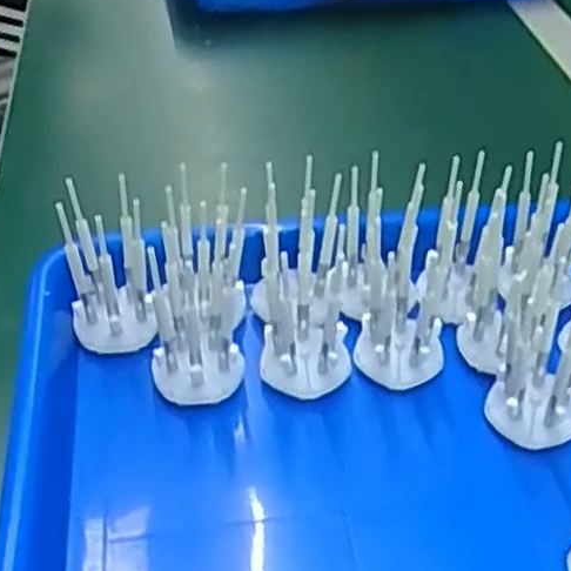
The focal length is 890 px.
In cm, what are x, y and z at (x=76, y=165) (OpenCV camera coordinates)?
(-17.8, -10.3, 76.6)

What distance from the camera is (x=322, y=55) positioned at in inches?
28.81

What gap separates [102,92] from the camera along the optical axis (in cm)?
74.1

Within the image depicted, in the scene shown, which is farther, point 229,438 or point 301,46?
point 301,46

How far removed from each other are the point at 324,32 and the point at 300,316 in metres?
0.387

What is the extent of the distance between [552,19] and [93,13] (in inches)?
15.32

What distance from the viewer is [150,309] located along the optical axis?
1.309ft

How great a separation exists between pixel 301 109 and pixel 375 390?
17.31 inches

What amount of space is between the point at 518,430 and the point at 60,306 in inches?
8.26

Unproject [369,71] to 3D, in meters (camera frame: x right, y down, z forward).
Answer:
(0.072, -0.184, 0.754)

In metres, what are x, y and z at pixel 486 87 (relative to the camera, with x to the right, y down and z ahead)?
(0.182, -0.179, 0.791)

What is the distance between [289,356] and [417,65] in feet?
1.513

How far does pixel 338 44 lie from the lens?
722 mm

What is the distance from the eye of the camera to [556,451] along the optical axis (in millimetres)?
355

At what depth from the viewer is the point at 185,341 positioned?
383mm

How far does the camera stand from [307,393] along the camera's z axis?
1.246 feet

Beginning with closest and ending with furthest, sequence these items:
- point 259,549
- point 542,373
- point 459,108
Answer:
1. point 259,549
2. point 542,373
3. point 459,108

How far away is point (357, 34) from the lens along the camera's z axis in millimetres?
717

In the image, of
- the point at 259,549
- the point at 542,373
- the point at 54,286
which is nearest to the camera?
the point at 259,549

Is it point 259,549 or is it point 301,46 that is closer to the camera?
point 259,549

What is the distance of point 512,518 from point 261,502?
0.320ft

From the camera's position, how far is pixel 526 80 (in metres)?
0.792
